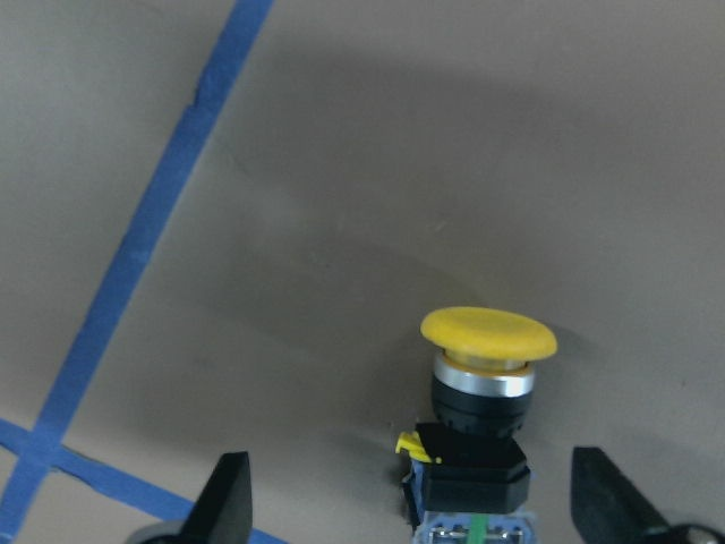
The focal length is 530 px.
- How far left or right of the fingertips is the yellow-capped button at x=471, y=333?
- 1.6 centimeters right.
